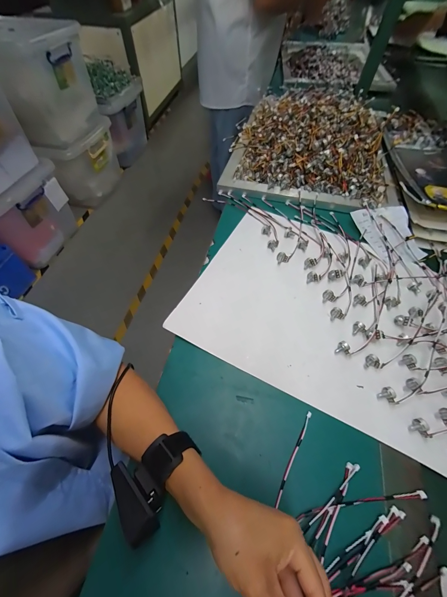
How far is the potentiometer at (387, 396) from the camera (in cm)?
34.5
